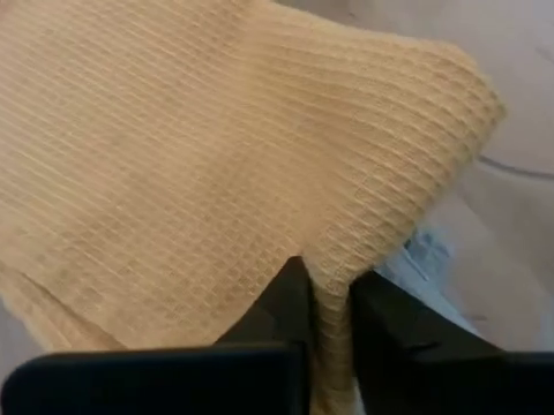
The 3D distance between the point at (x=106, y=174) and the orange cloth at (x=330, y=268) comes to 97 mm.
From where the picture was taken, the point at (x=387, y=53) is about 100 mm away.
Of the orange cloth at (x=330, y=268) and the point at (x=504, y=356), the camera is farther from the orange cloth at (x=330, y=268).
